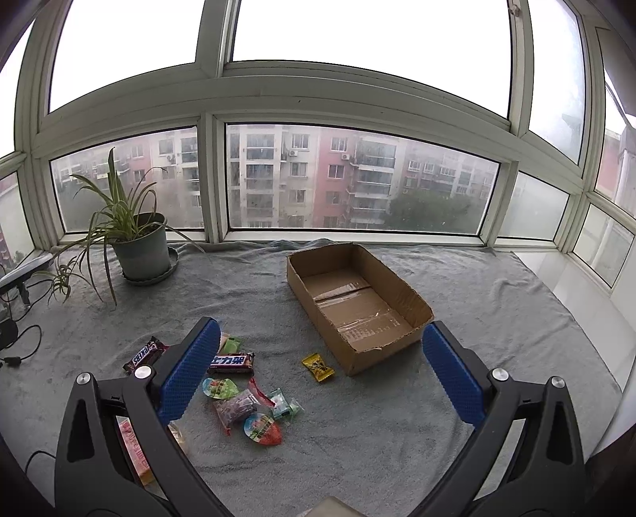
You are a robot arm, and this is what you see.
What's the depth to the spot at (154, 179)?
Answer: 52.6 cm
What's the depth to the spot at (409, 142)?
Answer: 57.5 cm
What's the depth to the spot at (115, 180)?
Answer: 36.1 cm
